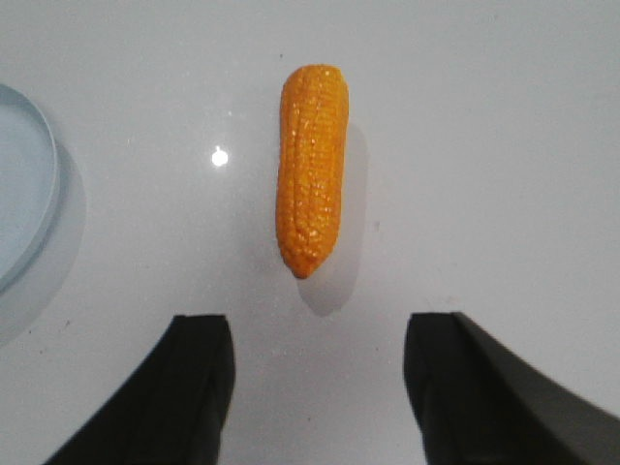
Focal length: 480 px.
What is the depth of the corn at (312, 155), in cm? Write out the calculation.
Real size ≈ 13.0 cm
Edge pixels: (307, 276), (316, 64)
Size in pixels = √((316 - 307)² + (276 - 64)²) = 212 px
Distance = focal length × real size / size in pixels = 480 × 13.0 / 212 = 29.4 cm
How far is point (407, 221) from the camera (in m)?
0.300
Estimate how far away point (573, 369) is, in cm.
26.1
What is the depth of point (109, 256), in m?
0.304
